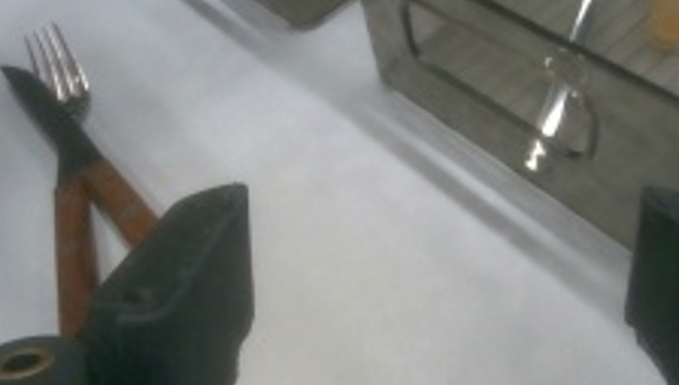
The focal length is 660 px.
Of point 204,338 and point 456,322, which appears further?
point 456,322

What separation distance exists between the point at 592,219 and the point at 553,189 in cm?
1.8

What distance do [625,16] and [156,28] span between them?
0.774 feet

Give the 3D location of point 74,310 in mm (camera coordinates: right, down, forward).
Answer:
(-94, 42, 242)

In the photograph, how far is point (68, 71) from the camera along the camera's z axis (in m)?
0.34

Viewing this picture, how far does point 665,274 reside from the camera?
0.09 metres

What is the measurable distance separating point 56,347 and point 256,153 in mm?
219

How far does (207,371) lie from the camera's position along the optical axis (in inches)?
3.11

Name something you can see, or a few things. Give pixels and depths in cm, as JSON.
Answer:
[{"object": "knife", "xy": [50, 122], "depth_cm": 31.2}, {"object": "fork", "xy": [53, 59], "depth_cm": 34.6}]

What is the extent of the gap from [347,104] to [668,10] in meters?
0.14

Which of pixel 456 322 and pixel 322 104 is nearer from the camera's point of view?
pixel 456 322

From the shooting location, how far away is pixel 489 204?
243 millimetres

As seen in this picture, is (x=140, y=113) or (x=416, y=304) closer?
(x=416, y=304)

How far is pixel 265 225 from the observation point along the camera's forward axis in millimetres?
260

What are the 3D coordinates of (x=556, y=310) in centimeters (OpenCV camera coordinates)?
(7.1, 3.9, 21.2)

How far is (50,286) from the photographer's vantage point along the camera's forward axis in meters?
0.27

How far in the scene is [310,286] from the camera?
0.783ft

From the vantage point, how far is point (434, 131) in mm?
270
